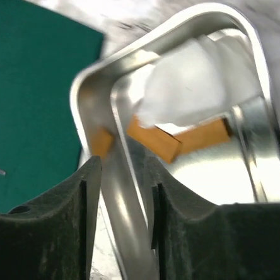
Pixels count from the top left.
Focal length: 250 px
How far away along the pointing direction is the steel tray at pixel [259, 65] from the gripper fingertips? Tell me briefly.
2.1 cm forward.
Where does the steel tray at pixel [259, 65] sit laterally compared with the fingertips? Tell me briefly.
About 7.0 cm to the right.
